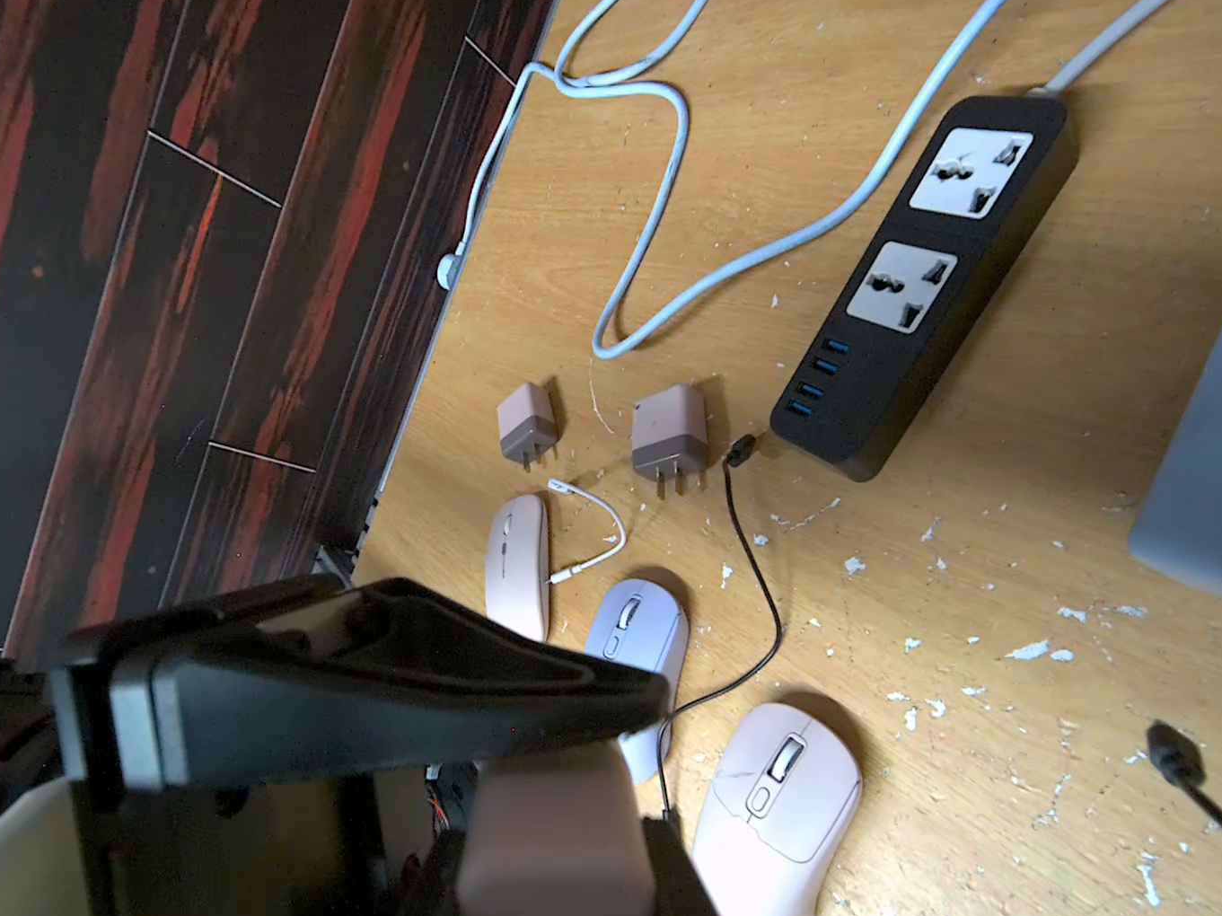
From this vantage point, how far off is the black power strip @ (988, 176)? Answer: 25.5 centimetres.
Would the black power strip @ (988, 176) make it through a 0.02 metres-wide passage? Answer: No.
